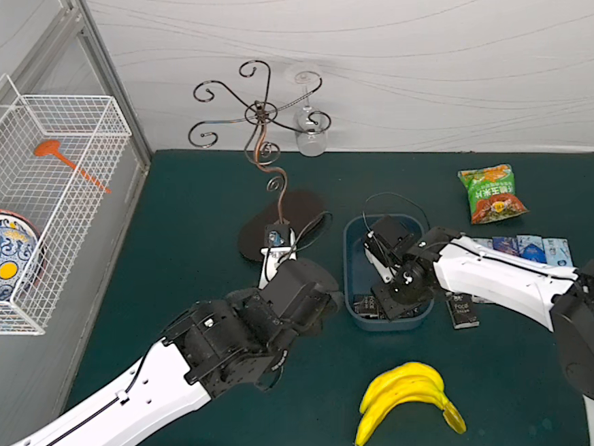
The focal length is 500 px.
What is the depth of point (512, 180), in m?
1.134
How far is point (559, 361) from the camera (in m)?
0.539
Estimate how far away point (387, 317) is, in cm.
82.2
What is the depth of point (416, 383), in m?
0.819
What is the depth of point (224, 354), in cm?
46.6
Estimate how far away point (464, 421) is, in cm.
79.9
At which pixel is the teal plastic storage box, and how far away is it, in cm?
(360, 275), 101.2 cm
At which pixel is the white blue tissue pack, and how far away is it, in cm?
(557, 250), 102.6 cm
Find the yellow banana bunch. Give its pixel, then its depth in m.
(419, 383), 0.822 m
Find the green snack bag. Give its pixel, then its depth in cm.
(492, 194), 109.7 cm
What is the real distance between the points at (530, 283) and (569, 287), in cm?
4.2
